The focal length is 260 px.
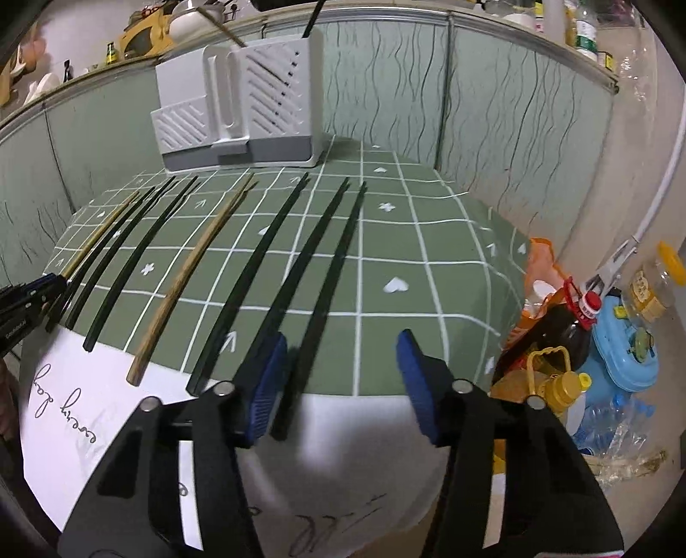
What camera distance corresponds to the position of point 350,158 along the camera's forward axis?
0.340 metres

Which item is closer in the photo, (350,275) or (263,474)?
(263,474)

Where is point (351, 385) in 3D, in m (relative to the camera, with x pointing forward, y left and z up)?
(0.118, -0.005, -0.053)

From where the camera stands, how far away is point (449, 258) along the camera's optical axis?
18.4 centimetres

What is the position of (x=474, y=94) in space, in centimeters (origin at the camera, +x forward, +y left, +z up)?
(40.9, -28.4, 38.3)

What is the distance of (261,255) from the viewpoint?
184mm

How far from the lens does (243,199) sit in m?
0.245

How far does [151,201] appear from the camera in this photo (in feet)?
0.844

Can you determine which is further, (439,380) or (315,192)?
(315,192)

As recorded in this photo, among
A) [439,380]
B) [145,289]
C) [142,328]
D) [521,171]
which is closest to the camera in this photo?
[439,380]

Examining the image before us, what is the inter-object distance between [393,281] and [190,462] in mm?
156

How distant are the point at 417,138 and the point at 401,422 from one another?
1.967ft

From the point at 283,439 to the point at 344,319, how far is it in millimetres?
73

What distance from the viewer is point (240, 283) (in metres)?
0.166

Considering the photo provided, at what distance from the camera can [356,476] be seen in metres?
0.088

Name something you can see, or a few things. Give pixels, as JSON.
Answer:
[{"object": "blue container", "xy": [621, 343]}, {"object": "table stand bottles", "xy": [558, 343]}, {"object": "jar", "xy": [655, 279]}]

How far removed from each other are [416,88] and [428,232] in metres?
0.460

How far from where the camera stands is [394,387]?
0.382 feet
